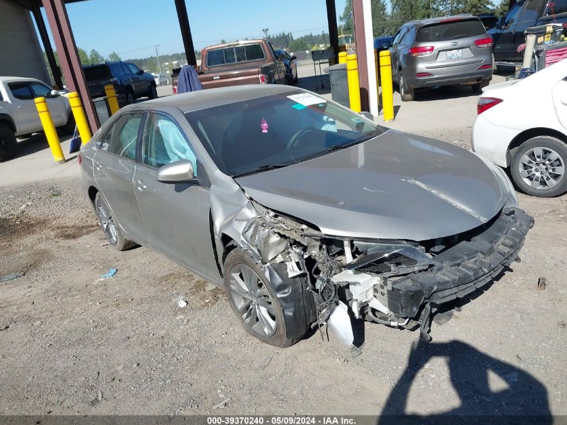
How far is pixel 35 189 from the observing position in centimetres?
865

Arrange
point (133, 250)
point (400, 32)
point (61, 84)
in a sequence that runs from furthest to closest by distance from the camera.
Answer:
point (61, 84) > point (400, 32) > point (133, 250)

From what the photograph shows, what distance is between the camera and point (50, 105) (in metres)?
13.0

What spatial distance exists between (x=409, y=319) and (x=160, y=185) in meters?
2.24

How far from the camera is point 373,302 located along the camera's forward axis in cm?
271

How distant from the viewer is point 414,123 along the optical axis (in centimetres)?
914

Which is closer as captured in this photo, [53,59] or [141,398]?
[141,398]

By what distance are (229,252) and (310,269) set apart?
0.62 metres

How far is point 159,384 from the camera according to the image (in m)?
3.05

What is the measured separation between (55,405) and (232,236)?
62.9 inches

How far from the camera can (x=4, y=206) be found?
7987 mm

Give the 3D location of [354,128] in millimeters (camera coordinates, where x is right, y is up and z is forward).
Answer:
(641, 758, 4159)

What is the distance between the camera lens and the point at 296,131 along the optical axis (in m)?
3.86

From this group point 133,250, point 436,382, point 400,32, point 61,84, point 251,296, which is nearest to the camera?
point 436,382

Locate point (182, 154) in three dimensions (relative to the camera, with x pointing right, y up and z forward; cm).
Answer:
(-81, 46, 367)

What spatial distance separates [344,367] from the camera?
2957 mm

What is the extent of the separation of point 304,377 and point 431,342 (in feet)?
2.88

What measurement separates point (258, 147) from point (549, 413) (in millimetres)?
2541

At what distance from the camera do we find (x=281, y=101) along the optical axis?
13.5 ft

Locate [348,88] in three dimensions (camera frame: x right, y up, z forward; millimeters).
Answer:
(1414, 2702, 10038)

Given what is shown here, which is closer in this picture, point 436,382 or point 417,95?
point 436,382

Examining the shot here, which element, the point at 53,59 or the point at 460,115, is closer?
the point at 460,115

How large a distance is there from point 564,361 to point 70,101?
1047 centimetres
